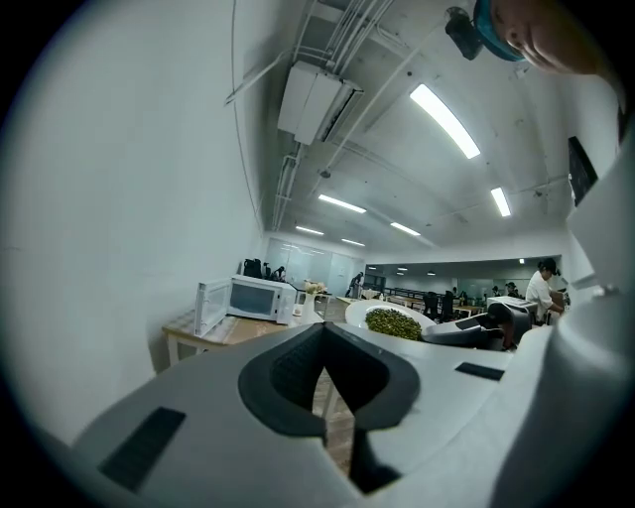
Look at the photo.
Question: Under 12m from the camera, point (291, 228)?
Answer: Yes.

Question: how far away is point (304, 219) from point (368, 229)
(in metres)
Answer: About 2.52m.

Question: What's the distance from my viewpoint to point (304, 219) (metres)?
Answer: About 5.43m.

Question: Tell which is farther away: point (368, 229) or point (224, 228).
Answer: Point (368, 229).

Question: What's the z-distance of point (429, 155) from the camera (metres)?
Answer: About 1.98m.

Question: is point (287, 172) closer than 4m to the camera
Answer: Yes.

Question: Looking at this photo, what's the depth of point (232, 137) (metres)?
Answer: About 0.89m.

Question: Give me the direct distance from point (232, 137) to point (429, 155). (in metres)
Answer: About 2.90m.

